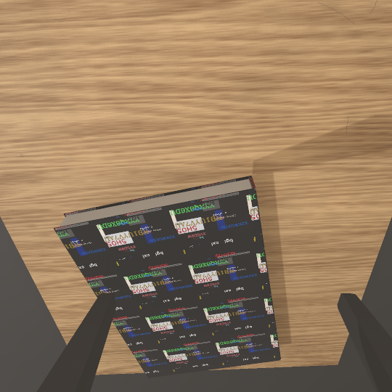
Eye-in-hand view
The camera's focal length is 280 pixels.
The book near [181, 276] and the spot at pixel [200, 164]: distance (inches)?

Approx. 4.0 inches

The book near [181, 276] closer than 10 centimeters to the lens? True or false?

False

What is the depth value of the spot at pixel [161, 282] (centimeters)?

Approx. 25.1 centimeters

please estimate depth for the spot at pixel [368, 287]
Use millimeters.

Approx. 286 millimeters

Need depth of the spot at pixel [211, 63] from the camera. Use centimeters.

Approx. 17.7 centimeters

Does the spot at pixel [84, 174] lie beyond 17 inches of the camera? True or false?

False

